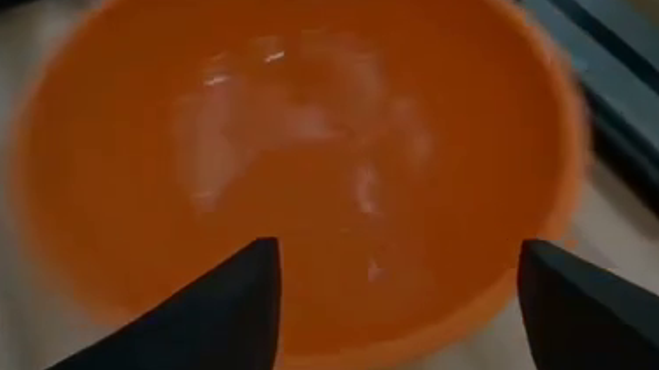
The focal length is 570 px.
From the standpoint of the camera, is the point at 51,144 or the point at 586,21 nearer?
the point at 51,144

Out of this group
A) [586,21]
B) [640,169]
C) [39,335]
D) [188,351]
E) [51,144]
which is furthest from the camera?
[586,21]

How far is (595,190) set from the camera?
0.311 metres

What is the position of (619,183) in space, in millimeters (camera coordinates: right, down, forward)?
(164, -1, 314)

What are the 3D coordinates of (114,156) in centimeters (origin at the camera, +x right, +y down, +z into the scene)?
(-9.6, -1.3, 25.4)

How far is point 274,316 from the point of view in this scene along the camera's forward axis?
0.100 metres

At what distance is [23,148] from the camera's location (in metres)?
0.215

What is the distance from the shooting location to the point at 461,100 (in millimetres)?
274

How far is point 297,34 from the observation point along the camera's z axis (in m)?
0.299

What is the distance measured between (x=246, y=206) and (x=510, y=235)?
5.07 inches

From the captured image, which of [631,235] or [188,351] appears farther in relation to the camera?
[631,235]

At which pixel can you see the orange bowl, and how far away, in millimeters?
(288, 148), 297 millimeters

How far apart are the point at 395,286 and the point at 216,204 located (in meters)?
0.095

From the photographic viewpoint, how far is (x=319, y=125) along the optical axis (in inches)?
11.82

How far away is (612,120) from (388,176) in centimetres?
14.6

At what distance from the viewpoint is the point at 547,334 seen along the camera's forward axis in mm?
93

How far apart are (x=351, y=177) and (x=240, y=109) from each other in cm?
6.8

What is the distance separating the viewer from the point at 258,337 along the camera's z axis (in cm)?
9.0
